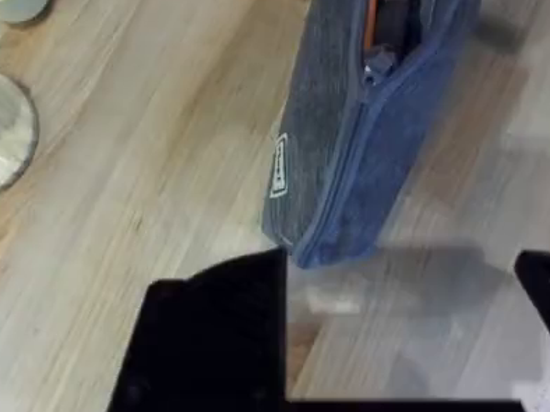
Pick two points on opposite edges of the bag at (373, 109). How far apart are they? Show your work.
True span ≈ 9.1 cm
Edges: (290, 82), (430, 129)
Apparent span = √((430 - 290)² + (129 - 82)²) = 148 px
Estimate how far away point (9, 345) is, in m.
0.357
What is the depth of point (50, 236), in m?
0.367
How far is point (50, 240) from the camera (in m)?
0.366
